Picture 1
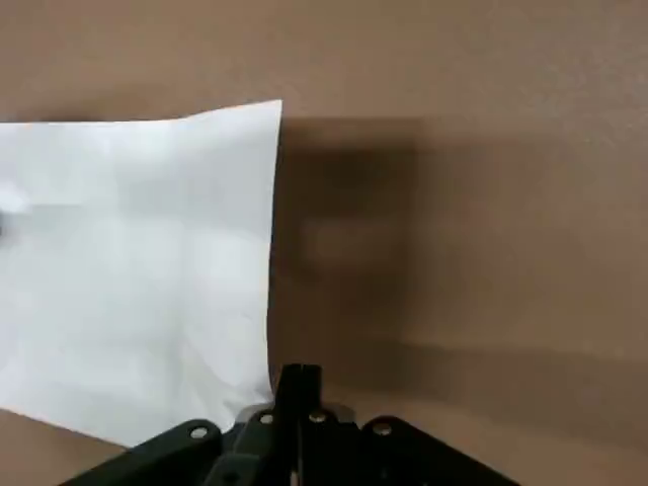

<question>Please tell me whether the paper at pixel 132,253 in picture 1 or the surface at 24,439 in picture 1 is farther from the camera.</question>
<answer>The surface at 24,439 in picture 1 is farther.</answer>
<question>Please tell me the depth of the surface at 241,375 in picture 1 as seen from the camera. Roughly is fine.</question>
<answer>Around 19 cm.</answer>
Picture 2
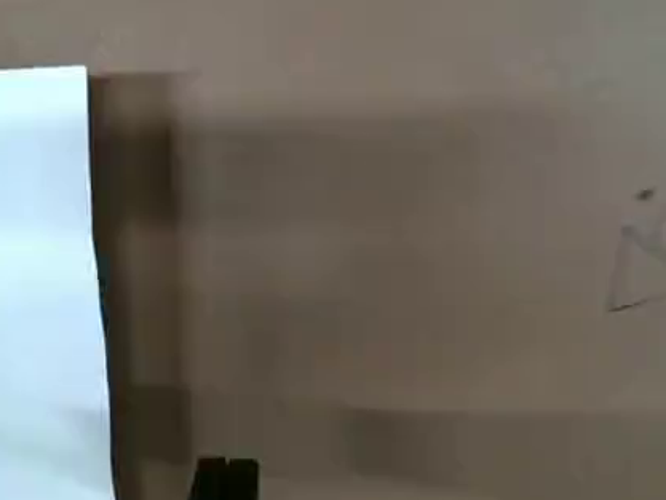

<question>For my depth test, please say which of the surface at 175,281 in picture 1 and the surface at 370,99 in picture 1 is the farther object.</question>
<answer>It's the surface at 175,281 in picture 1.</answer>
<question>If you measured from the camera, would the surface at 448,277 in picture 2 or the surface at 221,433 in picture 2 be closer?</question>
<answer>Should be the surface at 448,277 in picture 2.</answer>
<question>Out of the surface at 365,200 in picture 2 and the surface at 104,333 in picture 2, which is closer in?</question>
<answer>Pretty sure it's the surface at 365,200 in picture 2.</answer>
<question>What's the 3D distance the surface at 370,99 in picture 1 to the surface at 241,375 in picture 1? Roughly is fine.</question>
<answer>Best guess: 14 cm.</answer>
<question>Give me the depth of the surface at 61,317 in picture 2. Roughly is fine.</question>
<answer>Estimated at 20 cm.</answer>
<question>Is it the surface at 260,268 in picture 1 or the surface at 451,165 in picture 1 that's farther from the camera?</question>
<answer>The surface at 260,268 in picture 1 is deeper.</answer>
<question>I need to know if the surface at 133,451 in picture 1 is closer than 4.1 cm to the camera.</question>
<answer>No.</answer>
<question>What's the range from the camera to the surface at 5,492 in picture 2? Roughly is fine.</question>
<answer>Looks like 23 cm.</answer>
